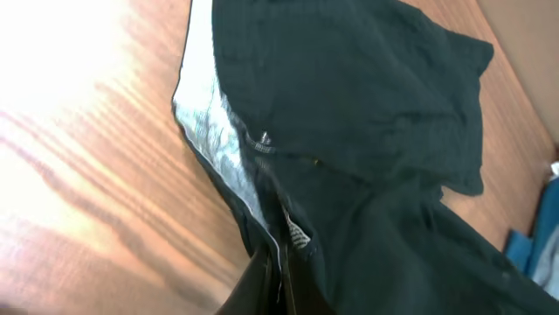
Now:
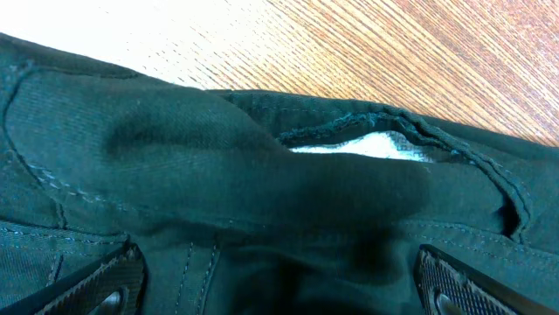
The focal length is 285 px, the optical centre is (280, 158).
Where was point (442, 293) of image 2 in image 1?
on the gripper
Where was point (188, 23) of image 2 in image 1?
out of view
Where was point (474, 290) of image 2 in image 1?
on the gripper
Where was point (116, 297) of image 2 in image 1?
on the gripper
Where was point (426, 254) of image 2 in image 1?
on the gripper
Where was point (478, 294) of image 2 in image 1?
on the gripper
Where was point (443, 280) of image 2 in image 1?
on the gripper
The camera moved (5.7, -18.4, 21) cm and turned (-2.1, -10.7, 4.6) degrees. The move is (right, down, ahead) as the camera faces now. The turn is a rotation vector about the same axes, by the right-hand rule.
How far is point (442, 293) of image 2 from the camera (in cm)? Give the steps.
Same point in image 1: it moves with the camera, so can't triangulate
Depth by eye: about 8.0 cm
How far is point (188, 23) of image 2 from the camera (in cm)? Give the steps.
Same point in image 1: out of view, so can't triangulate
Depth by eye: about 10.7 cm
